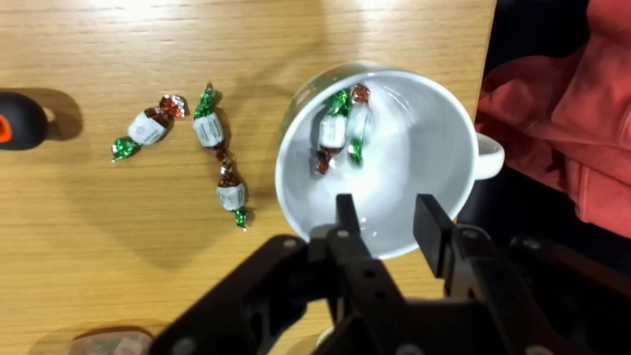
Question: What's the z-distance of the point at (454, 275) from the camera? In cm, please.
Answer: roughly 12 cm

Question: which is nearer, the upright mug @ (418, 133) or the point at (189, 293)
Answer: the upright mug @ (418, 133)

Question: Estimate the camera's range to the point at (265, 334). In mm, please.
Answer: roughly 101 mm

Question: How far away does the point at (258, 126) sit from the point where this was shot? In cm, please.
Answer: roughly 28 cm

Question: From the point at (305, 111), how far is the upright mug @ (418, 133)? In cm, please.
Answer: roughly 12 cm

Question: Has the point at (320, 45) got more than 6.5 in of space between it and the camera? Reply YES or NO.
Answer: YES

